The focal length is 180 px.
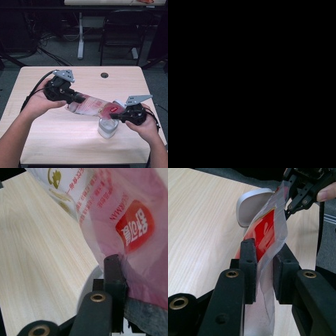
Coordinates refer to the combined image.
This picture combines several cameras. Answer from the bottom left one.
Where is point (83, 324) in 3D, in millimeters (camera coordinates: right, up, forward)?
(0, -25, 60)

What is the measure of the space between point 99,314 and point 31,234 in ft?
1.10

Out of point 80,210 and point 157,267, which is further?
point 80,210

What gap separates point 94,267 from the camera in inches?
11.42

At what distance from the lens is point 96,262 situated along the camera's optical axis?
295 millimetres

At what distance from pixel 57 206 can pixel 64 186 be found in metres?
0.27

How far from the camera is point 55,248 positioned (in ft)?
1.10

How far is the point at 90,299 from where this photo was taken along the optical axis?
0.07 m

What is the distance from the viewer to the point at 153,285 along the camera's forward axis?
0.07 metres

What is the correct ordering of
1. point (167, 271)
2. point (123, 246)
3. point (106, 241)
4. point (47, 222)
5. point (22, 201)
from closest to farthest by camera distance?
point (167, 271)
point (123, 246)
point (106, 241)
point (47, 222)
point (22, 201)

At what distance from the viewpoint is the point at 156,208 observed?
6.6cm

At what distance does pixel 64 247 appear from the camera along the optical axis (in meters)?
0.33

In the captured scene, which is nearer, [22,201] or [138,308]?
[138,308]

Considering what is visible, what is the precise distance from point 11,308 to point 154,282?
10.55 inches

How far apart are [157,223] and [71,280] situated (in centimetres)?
23.3

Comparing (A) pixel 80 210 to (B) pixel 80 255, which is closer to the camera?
(A) pixel 80 210

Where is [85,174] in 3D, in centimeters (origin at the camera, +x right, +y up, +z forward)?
(0.1, 4.6, 10.7)

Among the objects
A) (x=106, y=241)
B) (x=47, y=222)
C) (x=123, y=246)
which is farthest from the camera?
(x=47, y=222)

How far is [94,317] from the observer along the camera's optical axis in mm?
63

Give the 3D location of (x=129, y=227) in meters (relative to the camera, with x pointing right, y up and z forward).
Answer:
(0.023, 0.012, 0.087)

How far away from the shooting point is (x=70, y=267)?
0.993ft

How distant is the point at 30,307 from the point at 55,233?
146mm

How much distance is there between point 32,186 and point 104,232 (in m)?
0.42
